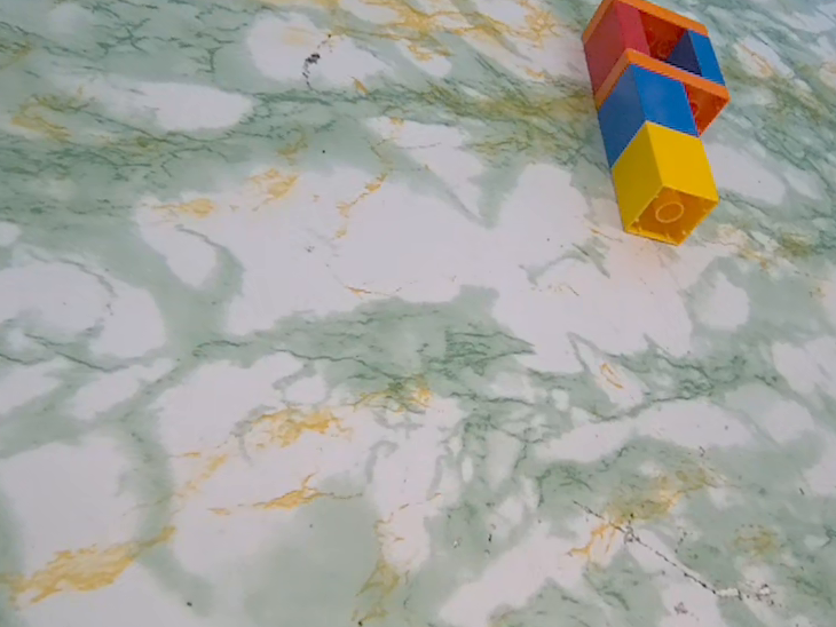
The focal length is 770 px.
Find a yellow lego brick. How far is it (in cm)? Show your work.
Location: (661, 171)
Opposite edges: (616, 193), (710, 174)
Size in the image = √((710 - 616)² + (193 - 174)²) = 96 px
True size ≈ 4.3 cm
Distance from the camera = focal length · true size / size in the image = 770 · 4.3 / 96 = 34.5 cm
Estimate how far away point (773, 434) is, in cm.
33.3
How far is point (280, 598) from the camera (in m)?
0.21
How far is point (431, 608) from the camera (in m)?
0.23
